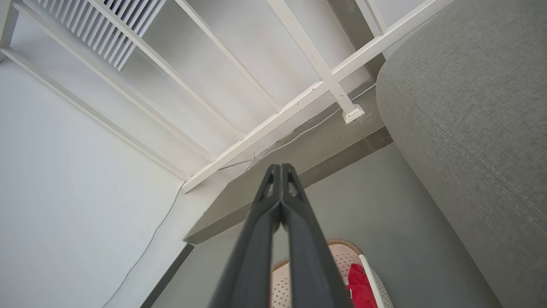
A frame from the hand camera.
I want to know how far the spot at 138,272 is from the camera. 97.1 cm
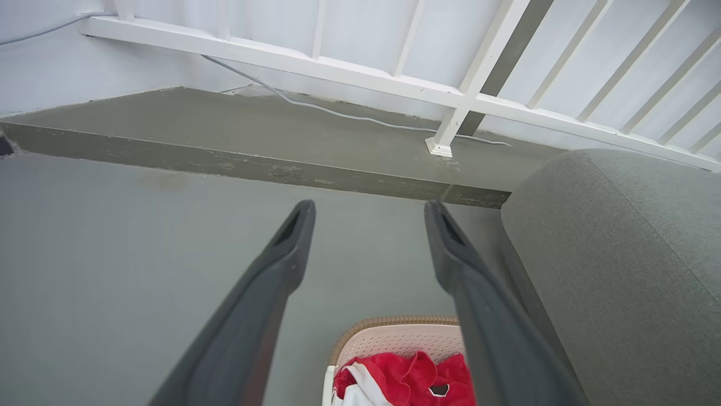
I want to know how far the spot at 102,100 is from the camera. 61.5 cm
